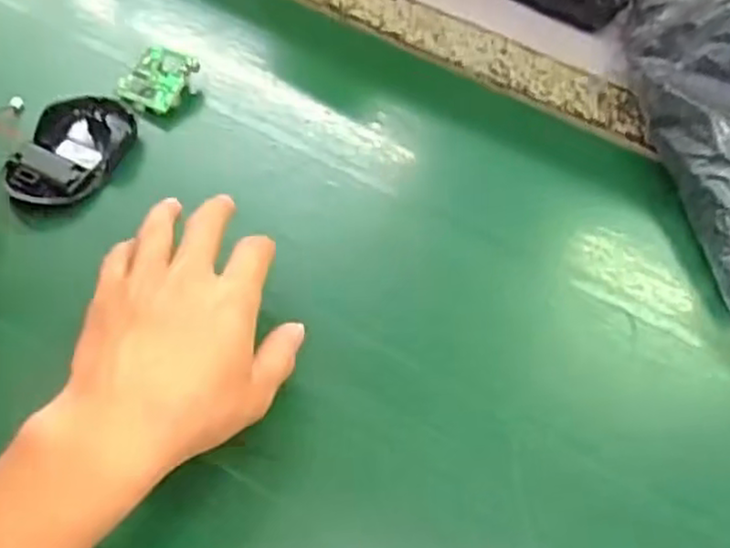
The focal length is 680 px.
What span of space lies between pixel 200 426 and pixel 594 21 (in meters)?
0.444

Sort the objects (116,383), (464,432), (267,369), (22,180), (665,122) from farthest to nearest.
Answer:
(665,122), (22,180), (464,432), (267,369), (116,383)

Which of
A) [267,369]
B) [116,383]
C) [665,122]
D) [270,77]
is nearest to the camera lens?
[116,383]

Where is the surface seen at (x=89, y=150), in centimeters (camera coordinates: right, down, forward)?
(-18.1, -8.0, 45.4)

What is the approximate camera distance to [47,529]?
8.82 inches

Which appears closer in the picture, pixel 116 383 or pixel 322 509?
pixel 116 383

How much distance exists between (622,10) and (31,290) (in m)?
0.468

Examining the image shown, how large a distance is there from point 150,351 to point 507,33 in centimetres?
39.9

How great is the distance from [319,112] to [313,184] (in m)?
0.065

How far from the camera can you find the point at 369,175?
18.14 inches

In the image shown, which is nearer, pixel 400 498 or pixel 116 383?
pixel 116 383

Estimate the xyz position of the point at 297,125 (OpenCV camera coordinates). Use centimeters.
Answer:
(-4.7, -10.1, 48.5)

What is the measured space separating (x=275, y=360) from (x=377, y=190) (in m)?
0.175

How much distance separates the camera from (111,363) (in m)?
0.262

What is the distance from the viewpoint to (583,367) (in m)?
0.370

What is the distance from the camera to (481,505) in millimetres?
329

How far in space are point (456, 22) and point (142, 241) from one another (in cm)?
33.2

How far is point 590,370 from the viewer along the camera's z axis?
369mm

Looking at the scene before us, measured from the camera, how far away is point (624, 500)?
331 mm

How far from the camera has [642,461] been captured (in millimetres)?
341

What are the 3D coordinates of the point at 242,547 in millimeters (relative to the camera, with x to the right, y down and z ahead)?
(-59, 130, 310)

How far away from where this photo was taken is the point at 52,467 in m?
0.235

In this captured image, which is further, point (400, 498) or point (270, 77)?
point (270, 77)
